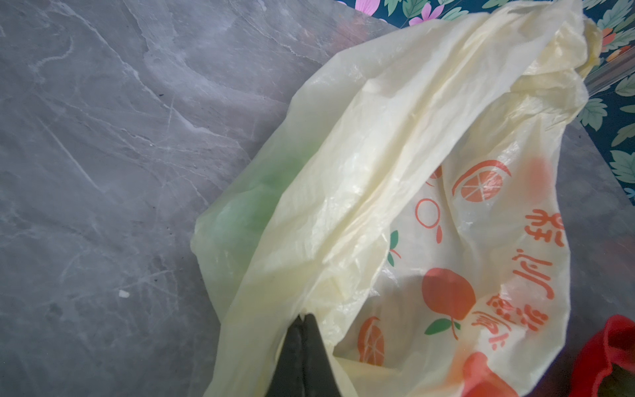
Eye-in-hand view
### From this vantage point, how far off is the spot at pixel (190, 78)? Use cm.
20.4 centimeters.

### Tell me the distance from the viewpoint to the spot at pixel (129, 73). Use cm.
18.6 centimeters.

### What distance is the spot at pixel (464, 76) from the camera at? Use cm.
10.1 centimeters.

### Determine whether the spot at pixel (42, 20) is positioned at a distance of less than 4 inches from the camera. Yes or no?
No.

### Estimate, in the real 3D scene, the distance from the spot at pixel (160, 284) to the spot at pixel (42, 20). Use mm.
225 millimeters.

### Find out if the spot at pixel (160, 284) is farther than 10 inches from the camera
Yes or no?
No.

